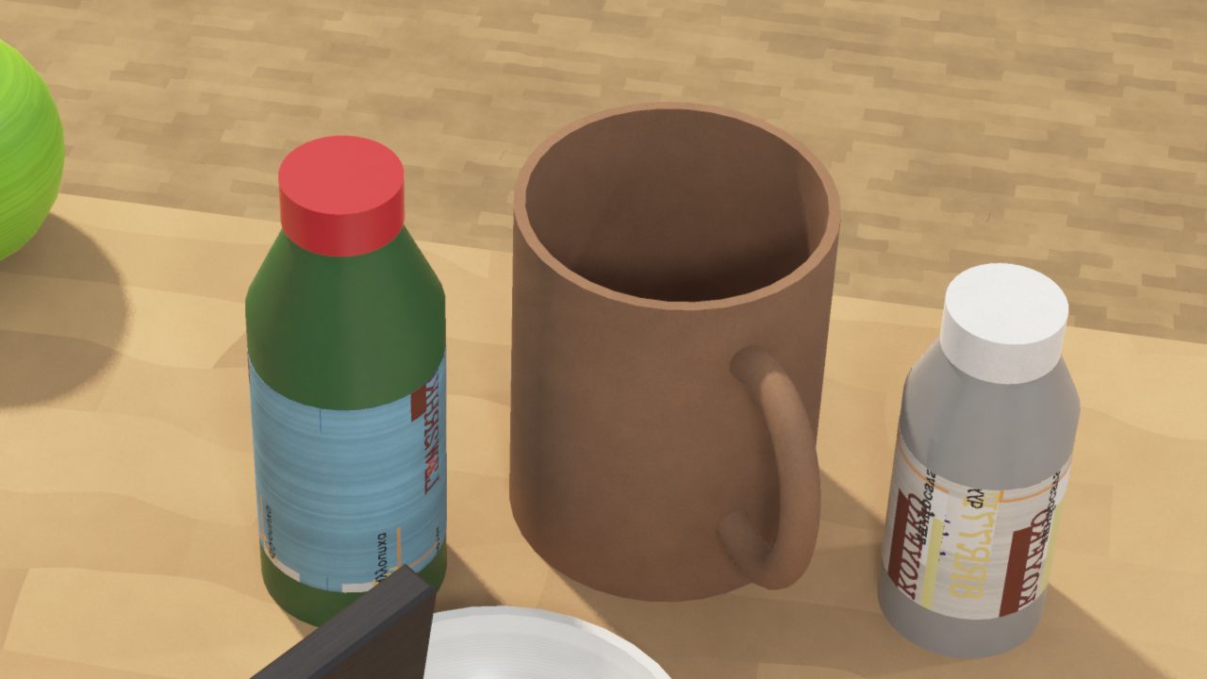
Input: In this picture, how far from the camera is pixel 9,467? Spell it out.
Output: Thirty-three inches.
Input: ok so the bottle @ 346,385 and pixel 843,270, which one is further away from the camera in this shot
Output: Pixel 843,270.
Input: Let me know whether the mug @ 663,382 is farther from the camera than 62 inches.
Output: No.
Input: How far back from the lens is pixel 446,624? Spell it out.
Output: Thirty inches.
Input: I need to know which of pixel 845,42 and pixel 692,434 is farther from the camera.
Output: Pixel 845,42.
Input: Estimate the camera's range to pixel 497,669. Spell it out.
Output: Thirty inches.
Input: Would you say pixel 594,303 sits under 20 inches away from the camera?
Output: No.
